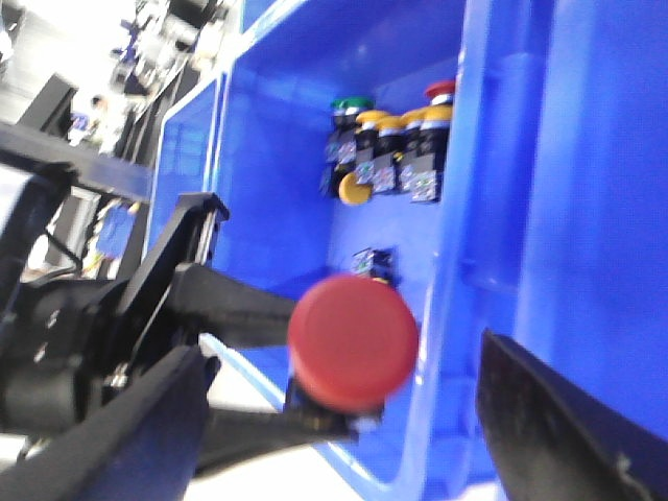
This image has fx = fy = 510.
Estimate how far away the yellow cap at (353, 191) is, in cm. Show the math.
Physical size ≈ 3.7 cm
Edges: (341, 181), (366, 201)
Apparent size = √((366 − 341)² + (201 − 181)²) = 32 px
Depth = focal length × physical size ÷ apparent size = 510 × 3.7 ÷ 32 = 59.0 cm
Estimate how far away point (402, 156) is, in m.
0.530
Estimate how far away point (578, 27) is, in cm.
19.4
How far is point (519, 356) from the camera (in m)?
0.101
